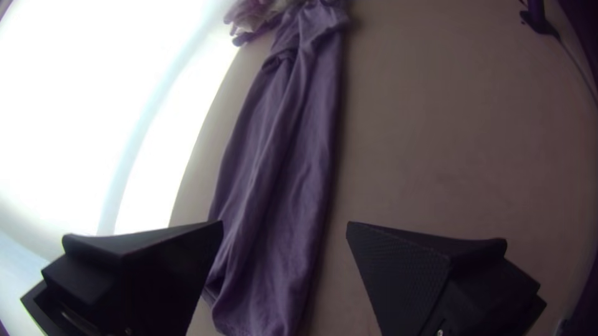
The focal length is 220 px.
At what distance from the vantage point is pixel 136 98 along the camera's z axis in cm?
54.3

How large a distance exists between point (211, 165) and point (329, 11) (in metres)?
0.366

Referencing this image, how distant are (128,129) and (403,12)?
728 mm

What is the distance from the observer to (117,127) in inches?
19.62

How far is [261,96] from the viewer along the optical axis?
34.4 cm

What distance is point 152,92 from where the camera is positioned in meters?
0.579

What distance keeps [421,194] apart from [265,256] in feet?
0.511

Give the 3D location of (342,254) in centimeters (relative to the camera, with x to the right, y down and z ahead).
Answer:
(4.8, 6.7, 16.0)

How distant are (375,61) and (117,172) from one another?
0.672m

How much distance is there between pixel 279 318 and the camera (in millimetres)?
164

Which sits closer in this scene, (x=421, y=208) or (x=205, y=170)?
(x=421, y=208)

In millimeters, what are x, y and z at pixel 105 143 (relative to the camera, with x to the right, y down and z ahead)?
(-529, -85, 471)

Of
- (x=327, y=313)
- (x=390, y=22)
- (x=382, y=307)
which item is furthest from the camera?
(x=390, y=22)

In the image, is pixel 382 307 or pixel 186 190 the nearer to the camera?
pixel 382 307

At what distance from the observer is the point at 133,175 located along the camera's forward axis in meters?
0.524

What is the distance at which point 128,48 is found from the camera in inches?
20.25

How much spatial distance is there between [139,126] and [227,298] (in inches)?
23.06

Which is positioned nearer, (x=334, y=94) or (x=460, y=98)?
(x=460, y=98)

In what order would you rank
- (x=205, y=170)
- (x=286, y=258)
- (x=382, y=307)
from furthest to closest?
(x=205, y=170)
(x=286, y=258)
(x=382, y=307)

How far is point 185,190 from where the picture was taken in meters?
0.458

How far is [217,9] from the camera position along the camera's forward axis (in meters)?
0.779

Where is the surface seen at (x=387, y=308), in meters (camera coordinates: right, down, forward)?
(0.040, 0.054, 0.065)

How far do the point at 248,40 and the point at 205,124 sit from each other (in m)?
0.330
